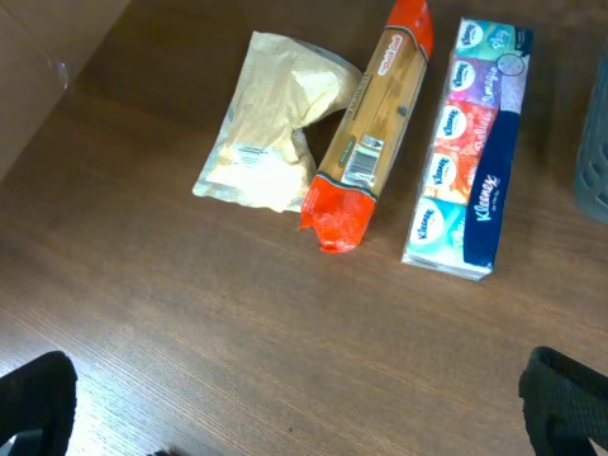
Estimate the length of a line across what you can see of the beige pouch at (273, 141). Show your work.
Real span ≈ 19.6 cm
Endpoints: (249, 205), (310, 45)
Apparent span = √((310 − 249)² + (205 − 45)²) = 171 px
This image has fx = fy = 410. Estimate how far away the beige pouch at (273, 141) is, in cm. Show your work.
Distance from the camera = focal length × real span ÷ apparent span = 410 × 19.6 ÷ 171 = 47.0 cm
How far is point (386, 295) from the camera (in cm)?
39.8
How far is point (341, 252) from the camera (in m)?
0.417
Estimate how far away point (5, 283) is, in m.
0.461
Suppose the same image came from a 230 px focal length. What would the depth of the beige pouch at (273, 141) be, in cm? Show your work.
Distance from the camera = focal length × real span ÷ apparent span = 230 × 19.6 ÷ 171 = 26.4 cm
